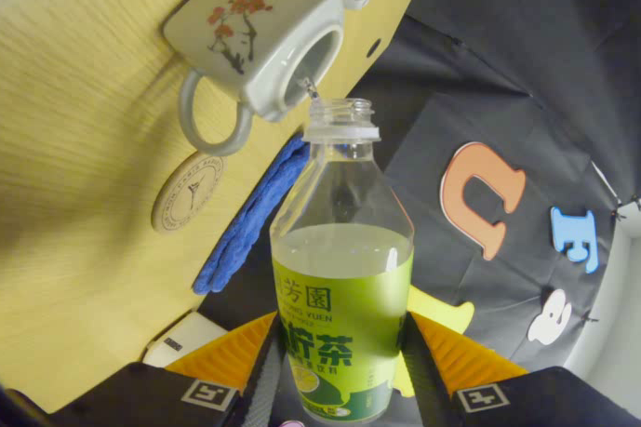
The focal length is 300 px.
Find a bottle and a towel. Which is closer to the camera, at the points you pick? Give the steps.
Bottle: at (340, 235), depth: about 10.5 cm
Towel: at (237, 240), depth: about 47.6 cm
Comparison: 10.5 < 47.6
Closer: bottle
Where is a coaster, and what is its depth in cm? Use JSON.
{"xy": [187, 189], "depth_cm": 24.6}
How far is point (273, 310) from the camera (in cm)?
61.0
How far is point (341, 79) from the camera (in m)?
0.569
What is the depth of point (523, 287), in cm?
82.9
